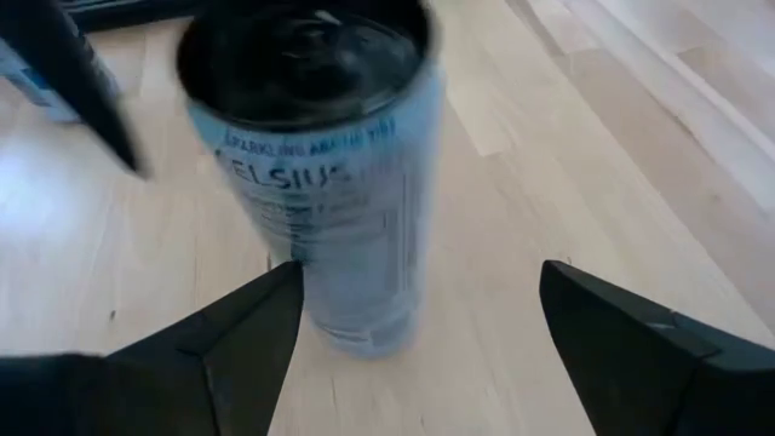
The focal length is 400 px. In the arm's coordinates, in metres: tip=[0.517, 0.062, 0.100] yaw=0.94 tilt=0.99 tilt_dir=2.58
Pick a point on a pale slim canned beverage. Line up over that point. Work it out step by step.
Pale slim canned beverage: pixel (313, 85)
Going straight down, the gripper lands at: (426, 377)
Offset right in the image ≈ -0.026 m
Offset up in the image ≈ 0.041 m
Image right, in the arm's axes = (cos(yaw), sin(yaw)) = (cos(0.94), sin(0.94)) = (0.590, 0.808)
Image up, in the arm's axes = (-sin(yaw), cos(yaw)) = (-0.808, 0.590)
Move = offset right × image right + offset up × image up = -0.026 × (0.590, 0.808) + 0.041 × (-0.808, 0.590) = (-0.048, 0.003) m
New position = tip + move = (0.517, 0.062) + (-0.048, 0.003) = (0.469, 0.065) m
Distance to move = √((-0.048)² + 0.003²) = 0.048 m
Already lined up (within 0.02 m)? 0.048 ≥ 0.02, so no
